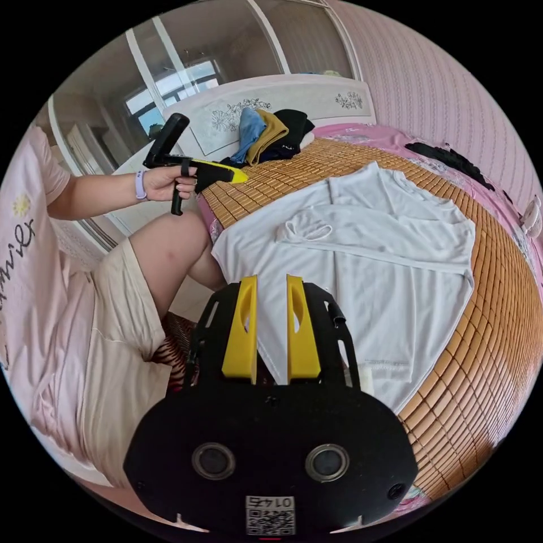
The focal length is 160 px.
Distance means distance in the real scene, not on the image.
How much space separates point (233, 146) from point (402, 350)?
1274mm

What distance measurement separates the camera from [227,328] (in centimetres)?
7.6

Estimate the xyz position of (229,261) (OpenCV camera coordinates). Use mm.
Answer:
(-100, -36, 353)

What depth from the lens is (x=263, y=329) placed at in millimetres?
256

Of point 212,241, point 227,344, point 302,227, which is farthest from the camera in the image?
point 212,241

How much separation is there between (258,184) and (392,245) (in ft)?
1.586

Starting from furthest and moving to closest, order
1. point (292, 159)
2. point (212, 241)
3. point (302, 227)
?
point (292, 159), point (212, 241), point (302, 227)

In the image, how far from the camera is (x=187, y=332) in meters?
0.401

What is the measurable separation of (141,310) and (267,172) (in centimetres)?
64.6

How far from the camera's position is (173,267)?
14.50 inches

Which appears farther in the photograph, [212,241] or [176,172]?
[212,241]

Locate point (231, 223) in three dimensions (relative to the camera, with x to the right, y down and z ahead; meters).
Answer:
(-0.115, -0.147, 0.418)

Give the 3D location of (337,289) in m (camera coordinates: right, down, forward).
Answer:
(0.105, 0.020, 0.241)

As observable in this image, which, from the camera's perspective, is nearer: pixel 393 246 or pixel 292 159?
pixel 393 246

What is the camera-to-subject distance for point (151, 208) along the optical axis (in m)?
0.967

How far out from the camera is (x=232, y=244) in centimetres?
36.3

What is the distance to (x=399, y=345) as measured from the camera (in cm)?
16.7

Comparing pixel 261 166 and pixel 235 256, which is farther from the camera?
pixel 261 166

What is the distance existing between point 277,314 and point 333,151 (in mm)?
826

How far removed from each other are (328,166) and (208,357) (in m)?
0.681

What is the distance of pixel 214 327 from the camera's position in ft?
0.251

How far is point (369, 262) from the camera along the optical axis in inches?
9.86

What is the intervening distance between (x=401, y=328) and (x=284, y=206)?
0.371m
